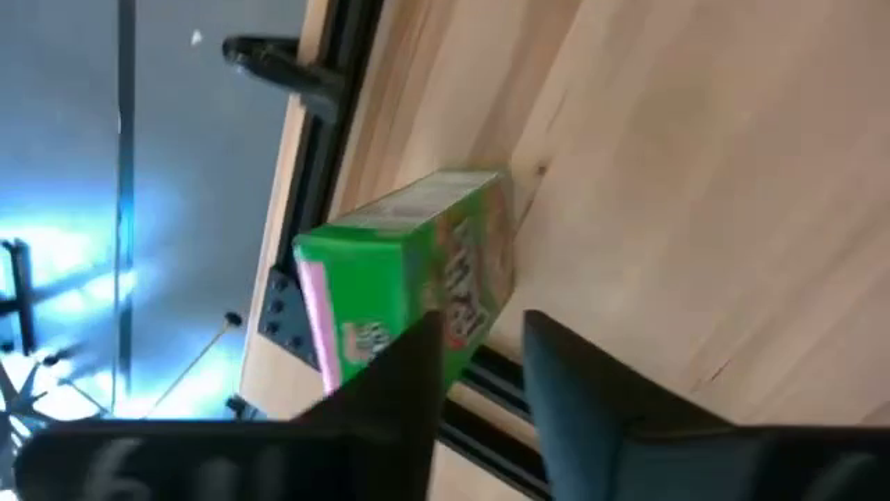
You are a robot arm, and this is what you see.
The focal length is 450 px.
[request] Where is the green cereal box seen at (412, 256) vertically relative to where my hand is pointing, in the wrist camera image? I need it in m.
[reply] 0.008 up
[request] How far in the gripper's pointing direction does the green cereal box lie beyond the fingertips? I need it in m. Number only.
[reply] 0.033
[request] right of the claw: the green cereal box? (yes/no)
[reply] no
